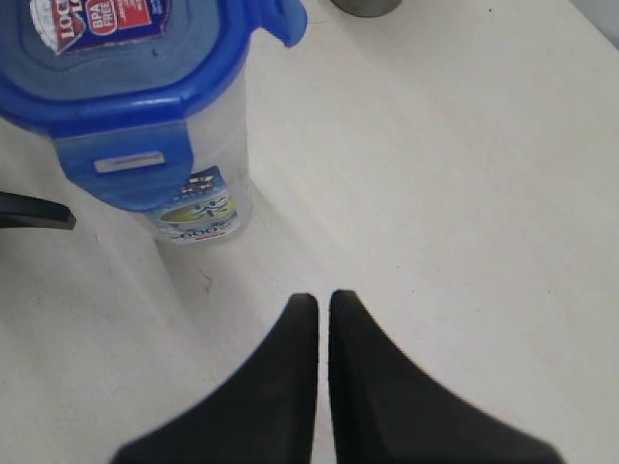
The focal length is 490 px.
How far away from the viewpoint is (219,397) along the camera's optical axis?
2.82 inches

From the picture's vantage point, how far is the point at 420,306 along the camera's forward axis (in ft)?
0.968

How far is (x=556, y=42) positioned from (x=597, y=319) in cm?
19.6

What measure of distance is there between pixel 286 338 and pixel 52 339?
9.07 inches

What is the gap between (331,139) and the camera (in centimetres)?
32.0

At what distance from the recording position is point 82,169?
133 mm

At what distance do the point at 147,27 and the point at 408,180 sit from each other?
0.214 m

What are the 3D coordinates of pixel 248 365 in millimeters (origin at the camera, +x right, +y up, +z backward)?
(-10, -22, -83)

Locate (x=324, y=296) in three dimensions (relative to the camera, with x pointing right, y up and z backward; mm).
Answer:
(9, -38, -292)

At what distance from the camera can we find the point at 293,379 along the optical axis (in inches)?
3.04

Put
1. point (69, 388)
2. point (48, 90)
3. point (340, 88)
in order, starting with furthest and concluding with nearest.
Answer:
1. point (340, 88)
2. point (69, 388)
3. point (48, 90)

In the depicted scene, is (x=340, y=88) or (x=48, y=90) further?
(x=340, y=88)

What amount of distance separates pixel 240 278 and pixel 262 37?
0.168 m

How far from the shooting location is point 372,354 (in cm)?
8.5

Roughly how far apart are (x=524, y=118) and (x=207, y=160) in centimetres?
24.7

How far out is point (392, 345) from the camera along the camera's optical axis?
0.090 metres

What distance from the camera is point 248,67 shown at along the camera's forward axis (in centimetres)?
33.0

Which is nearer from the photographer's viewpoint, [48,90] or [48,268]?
[48,90]

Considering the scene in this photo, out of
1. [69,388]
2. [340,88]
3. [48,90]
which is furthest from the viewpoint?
[340,88]

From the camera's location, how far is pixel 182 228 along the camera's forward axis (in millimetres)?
246

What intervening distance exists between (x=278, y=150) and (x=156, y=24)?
183mm

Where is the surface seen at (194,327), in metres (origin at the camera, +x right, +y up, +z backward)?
(-0.065, -0.054, -0.281)

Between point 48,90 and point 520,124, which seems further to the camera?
point 520,124
